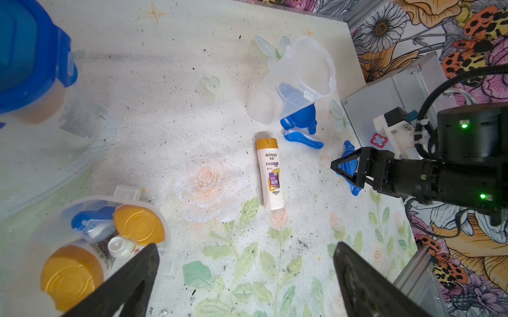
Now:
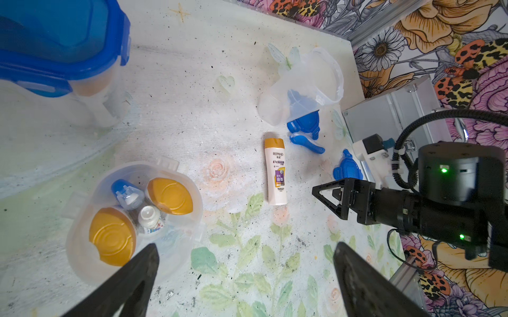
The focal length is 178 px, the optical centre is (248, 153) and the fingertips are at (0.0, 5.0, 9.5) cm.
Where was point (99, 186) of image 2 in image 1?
[56, 224]
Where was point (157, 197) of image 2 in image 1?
[120, 230]
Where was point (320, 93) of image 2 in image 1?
[308, 88]
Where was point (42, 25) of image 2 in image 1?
out of view
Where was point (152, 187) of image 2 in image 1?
[115, 220]
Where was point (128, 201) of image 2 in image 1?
[93, 235]
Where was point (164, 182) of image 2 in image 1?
[129, 212]
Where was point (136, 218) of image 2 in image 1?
[107, 250]
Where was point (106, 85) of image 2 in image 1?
[58, 108]
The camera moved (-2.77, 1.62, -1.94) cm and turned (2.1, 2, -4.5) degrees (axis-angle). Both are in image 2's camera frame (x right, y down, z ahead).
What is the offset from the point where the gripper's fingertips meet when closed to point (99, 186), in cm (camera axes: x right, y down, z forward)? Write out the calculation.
Match in image 1: (56, 224)
Lens distortion: small
With the camera's turn undone = (56, 224) rotated by (-2.1, -2, 4.5) degrees = (33, 218)
Parallax in x = 33 - 99 = -66 px
Pixels from centre = 33 - 248 = -215 px
Depth = (focal length * move right - pixels from centre * move ahead) / parallax = (178 * (-2.77) - (-215) * (-1.94)) / (-66) = (-493.06 - 417.1) / (-66) = -910.16 / (-66) = 13.8 cm
Right of the camera ~ -11.6 cm
Down from the camera ~ 2.4 cm
Offset = (right, down, depth) - fingertips = (-11.6, 2.4, 13.8) - (0.0, 5.0, 9.5) = (-11.6, -2.6, 4.3) cm
Between the fingers? no
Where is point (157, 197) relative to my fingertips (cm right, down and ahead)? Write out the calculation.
Match in image 1: (120, 230)
Lens distortion: small
With the camera's turn undone = (120, 230) rotated by (-2.1, -2, 4.5) degrees = (102, 229)
Parallax in x = 102 - 157 = -55 px
Pixels from centre = 102 - 248 = -146 px
Depth = (focal length * move right - pixels from centre * move ahead) / parallax = (178 * (-2.77) - (-146) * (-1.94)) / (-55) = (-493.06 - 283.24) / (-55) = -776.3 / (-55) = 14.1 cm
Right of the camera ~ -7.2 cm
Down from the camera ~ 3.2 cm
Offset = (right, down, depth) - fingertips = (-7.2, 3.2, 14.1) - (0.0, 5.0, 9.5) = (-7.2, -1.8, 4.6) cm
Between the fingers? no
